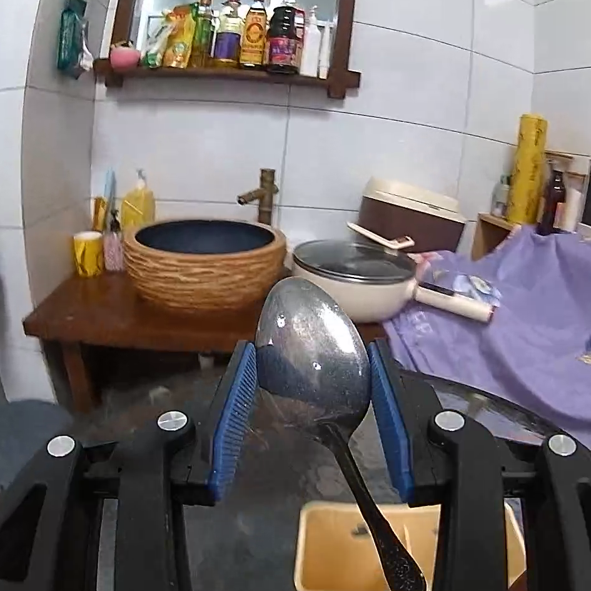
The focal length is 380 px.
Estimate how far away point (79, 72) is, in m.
0.732
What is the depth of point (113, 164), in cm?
102.7
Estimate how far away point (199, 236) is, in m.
1.018
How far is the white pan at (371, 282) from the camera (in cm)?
81.6
